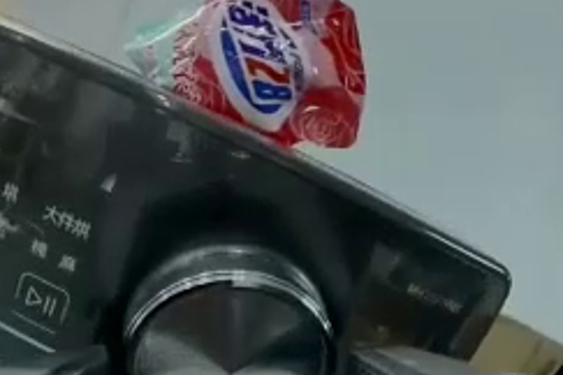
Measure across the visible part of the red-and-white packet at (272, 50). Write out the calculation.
Physical size ≈ 20.8 cm
Opposite edges: (192, 14), (364, 91)
Size in the image = √((364 − 192)² + (91 − 14)²) = 188 px
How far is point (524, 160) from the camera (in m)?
0.84
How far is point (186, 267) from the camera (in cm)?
9.4
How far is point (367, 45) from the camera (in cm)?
81.1
